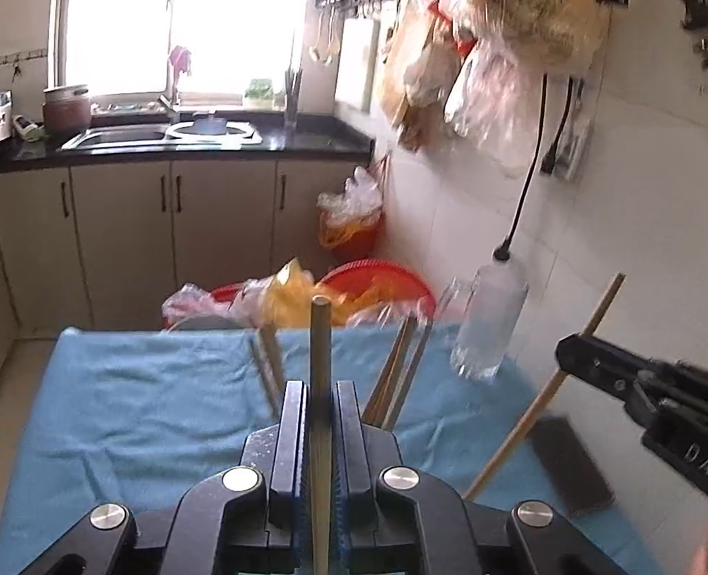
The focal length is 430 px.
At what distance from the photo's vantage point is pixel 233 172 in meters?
1.397

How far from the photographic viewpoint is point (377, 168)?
1.460 meters

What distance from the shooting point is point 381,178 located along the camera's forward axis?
143.8 cm

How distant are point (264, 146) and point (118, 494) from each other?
4.180 feet

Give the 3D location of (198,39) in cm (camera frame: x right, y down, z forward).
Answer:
(-68.9, -113.4, 164.0)

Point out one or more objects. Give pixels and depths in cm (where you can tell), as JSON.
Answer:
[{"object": "blue cloth", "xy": [155, 411], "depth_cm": 46.6}, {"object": "wooden chopstick", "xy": [320, 369]}]

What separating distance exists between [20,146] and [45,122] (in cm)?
16.5

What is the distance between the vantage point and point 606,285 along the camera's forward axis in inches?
23.89

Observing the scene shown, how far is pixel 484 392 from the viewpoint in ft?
1.974

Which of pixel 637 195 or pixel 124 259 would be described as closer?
pixel 637 195

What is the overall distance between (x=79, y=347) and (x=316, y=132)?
1404 millimetres

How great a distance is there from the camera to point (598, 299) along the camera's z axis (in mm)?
624

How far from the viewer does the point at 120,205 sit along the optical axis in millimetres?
1320

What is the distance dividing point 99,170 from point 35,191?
26.4 centimetres

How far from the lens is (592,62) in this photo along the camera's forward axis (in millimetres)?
565

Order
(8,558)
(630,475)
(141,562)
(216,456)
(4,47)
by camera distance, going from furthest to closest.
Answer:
1. (4,47)
2. (630,475)
3. (216,456)
4. (8,558)
5. (141,562)

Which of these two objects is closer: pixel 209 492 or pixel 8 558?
pixel 209 492

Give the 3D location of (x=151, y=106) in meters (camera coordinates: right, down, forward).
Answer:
(-0.906, -0.823, 1.680)
